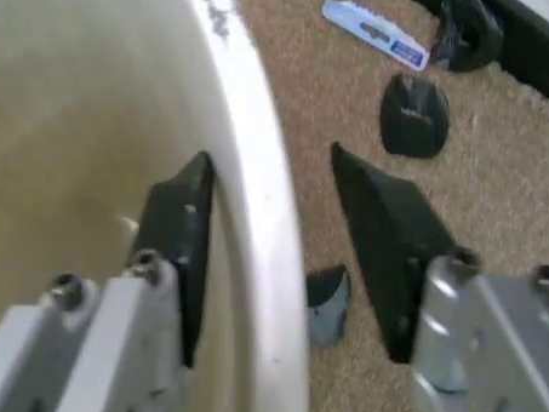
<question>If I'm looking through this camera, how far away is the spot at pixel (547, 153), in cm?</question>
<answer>Its depth is about 38.4 centimetres.</answer>
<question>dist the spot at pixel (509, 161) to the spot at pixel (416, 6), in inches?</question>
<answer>I get 5.5 inches.</answer>
